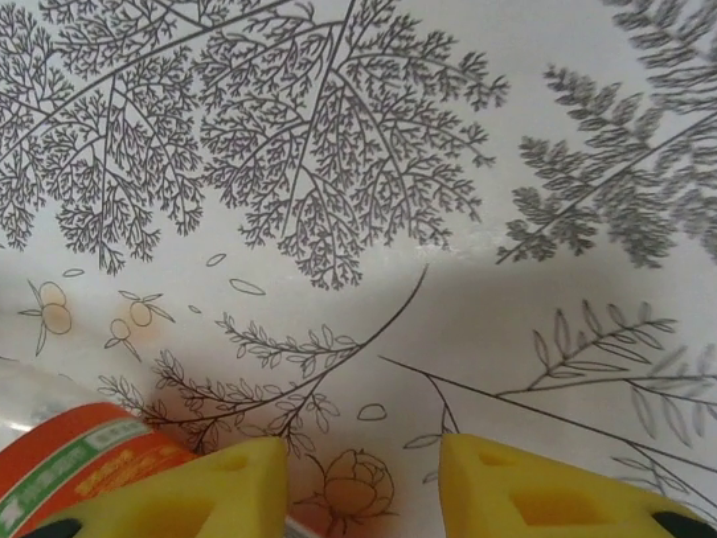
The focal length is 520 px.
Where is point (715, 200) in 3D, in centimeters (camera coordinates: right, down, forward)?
(5.6, -1.1, 8.1)

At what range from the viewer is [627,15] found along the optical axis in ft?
0.261

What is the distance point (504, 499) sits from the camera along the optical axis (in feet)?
0.221

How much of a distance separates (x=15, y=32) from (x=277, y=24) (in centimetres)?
7.2

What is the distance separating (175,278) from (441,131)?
0.071 meters

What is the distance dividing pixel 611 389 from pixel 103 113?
0.123 m

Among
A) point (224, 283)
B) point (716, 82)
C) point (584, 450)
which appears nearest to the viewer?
point (716, 82)

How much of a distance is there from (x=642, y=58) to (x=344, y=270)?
6.4 centimetres

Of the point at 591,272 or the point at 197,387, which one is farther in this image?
the point at 197,387

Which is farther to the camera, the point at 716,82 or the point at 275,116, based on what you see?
the point at 275,116

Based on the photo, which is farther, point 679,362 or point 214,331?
point 214,331

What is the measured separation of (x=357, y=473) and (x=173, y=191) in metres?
0.077

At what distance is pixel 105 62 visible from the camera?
11.6 centimetres

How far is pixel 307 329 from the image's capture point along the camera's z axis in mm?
113

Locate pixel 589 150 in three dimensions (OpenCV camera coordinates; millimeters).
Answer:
(38, -20, 86)

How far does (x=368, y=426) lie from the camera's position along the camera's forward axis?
0.113m

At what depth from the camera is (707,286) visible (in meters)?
0.084

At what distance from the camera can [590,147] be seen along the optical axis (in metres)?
0.086

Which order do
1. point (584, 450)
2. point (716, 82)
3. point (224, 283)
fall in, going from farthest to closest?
point (224, 283) > point (584, 450) > point (716, 82)

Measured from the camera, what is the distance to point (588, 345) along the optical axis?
93mm

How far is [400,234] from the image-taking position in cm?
10.1

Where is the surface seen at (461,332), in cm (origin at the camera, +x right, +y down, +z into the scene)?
(2.0, 1.2, 10.1)

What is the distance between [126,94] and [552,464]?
113mm
